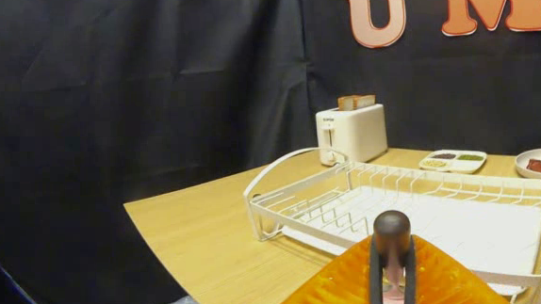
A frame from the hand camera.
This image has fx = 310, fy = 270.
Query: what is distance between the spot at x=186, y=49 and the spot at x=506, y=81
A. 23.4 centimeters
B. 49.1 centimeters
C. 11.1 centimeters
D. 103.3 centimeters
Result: D
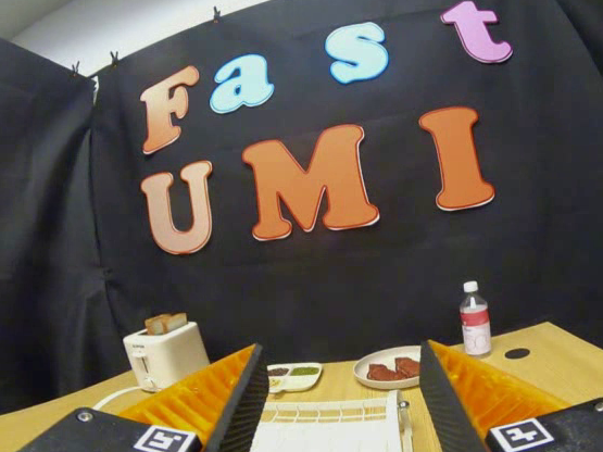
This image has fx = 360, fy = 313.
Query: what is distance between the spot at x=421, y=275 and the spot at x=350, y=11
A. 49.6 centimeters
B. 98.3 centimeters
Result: B
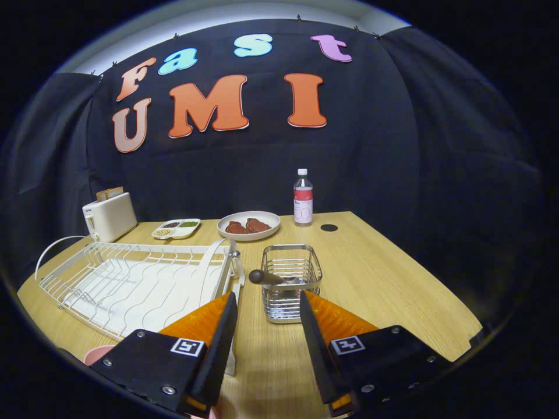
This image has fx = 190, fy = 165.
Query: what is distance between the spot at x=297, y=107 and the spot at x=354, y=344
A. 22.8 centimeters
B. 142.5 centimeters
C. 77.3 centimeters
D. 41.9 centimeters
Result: C
